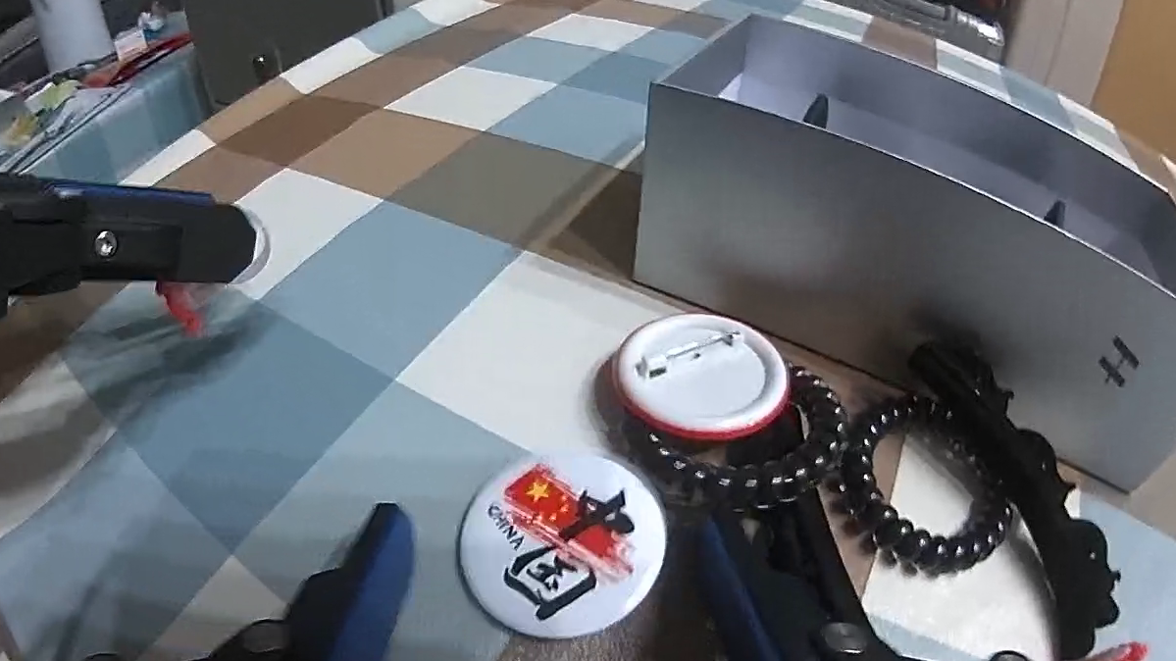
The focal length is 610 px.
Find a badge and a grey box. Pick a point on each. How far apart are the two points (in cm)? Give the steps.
Badge: at (565, 538), depth ~ 12.0 cm
Grey box: at (881, 228), depth ~ 12.7 cm
Difference in the image plane ~ 10.1 cm
Depth difference = 12.7 - 12.0 = 0.7 cm
Total distance = sqrt(difference in the image plane**2 + depth difference**2) = sqrt(10.1**2 + 0.7**2) = 10.1 cm
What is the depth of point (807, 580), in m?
0.110
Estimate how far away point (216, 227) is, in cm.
11.8
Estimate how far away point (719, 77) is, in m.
0.182
